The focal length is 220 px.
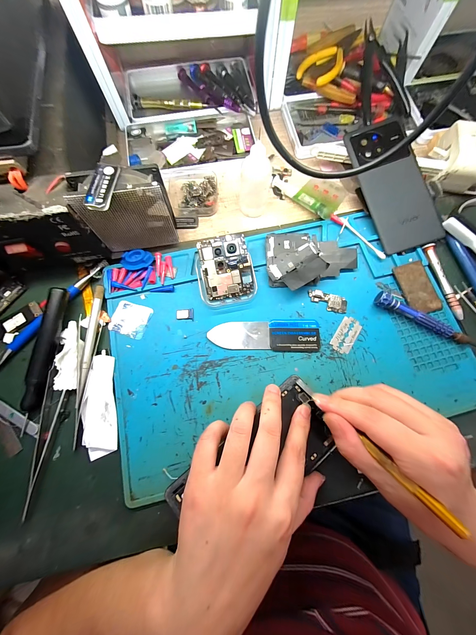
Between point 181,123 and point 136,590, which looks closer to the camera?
point 136,590

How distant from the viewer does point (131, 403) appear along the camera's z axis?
0.740 feet

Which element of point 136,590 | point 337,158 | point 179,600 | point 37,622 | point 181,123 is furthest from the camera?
point 181,123

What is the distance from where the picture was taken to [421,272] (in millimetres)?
259

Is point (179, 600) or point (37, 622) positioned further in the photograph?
point (37, 622)

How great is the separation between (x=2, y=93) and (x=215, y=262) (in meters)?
0.219

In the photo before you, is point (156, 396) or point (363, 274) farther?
point (363, 274)

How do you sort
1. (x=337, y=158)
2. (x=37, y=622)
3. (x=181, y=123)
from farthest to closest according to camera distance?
(x=181, y=123)
(x=337, y=158)
(x=37, y=622)

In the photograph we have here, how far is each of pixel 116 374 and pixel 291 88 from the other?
472mm

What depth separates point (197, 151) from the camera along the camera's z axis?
0.309 metres

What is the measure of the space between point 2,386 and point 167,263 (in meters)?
0.212

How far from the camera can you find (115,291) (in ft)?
0.831

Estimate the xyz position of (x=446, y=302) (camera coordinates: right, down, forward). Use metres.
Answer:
(0.238, -0.017, 0.253)

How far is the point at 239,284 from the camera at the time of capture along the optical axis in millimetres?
250

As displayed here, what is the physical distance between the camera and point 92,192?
18.1cm

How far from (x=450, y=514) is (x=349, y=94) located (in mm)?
468

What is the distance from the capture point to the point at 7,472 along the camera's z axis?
210 mm

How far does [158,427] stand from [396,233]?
1.129ft

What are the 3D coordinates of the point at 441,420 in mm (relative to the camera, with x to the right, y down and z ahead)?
(153, 77, 167)

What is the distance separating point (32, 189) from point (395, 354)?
1.241ft

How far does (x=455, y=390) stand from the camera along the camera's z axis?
9.07 inches

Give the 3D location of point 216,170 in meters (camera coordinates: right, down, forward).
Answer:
(-0.030, -0.202, 0.305)

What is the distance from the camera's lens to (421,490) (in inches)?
5.83
